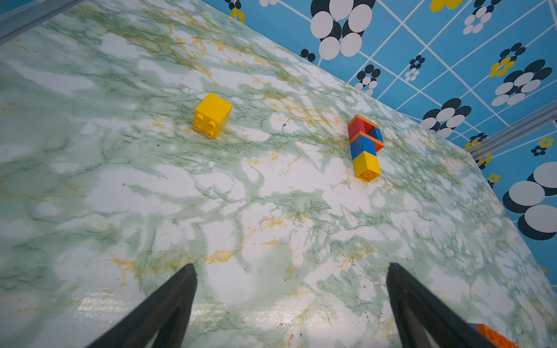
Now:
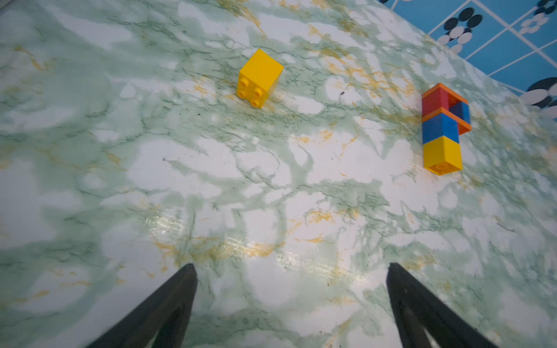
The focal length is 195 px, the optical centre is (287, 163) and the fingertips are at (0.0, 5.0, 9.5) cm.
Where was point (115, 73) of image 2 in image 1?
[75, 114]
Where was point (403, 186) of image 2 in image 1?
[341, 192]
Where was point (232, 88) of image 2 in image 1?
[189, 123]
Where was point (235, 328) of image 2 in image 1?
[198, 332]
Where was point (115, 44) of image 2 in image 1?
[77, 91]
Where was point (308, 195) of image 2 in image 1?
[261, 205]
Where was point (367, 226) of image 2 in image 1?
[314, 227]
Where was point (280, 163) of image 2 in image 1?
[235, 181]
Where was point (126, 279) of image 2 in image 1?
[81, 299]
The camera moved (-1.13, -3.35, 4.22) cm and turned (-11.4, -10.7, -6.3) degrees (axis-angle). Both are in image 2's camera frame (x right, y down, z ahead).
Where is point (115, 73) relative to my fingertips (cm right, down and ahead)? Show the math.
Match in image 1: (75, 114)
Lens distortion: small
Without the rotation = (75, 114) rotated by (11.4, 10.7, 6.3) degrees = (137, 62)
Parallax in x = 137 - 115 = 22 px
Pixels from centre = 137 - 287 = -150 px
Depth = (focal length × move right - pixels from centre × move ahead) / parallax = (195 × (-1.13) - (-150) × 4.22) / 22 = (-220.35 - (-633)) / 22 = 412.65 / 22 = 18.8 cm
Right of the camera ≈ -16.7 cm
Down from the camera ≈ -8.1 cm
From the fingertips = (right, down, depth) - fingertips = (-16.7, -8.1, 18.8) - (0.0, 5.0, 9.5) = (-16.7, -13.1, 9.3) cm
If I closed now, would that point be between the fingertips? no
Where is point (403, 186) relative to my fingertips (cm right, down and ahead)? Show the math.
Match in image 1: (341, 192)
Lens distortion: small
Without the rotation = (341, 192) rotated by (11.4, 10.7, 6.3) degrees = (380, 162)
Parallax in y = 162 - 186 = -24 px
Pixels from centre = 162 - 163 = -1 px
Depth = (focal length × move down - pixels from centre × move ahead) / parallax = (195 × (-3.35) - (-1) × 4.22) / (-24) = (-653.25 - (-4.22)) / (-24) = -649.03 / (-24) = 27.0 cm
Right of the camera ≈ 16.0 cm
Down from the camera ≈ 2.9 cm
From the fingertips = (right, down, depth) - fingertips = (16.0, 2.9, 27.0) - (0.0, 5.0, 9.5) = (16.0, -2.1, 17.5) cm
If I closed now, would that point be between the fingertips? no
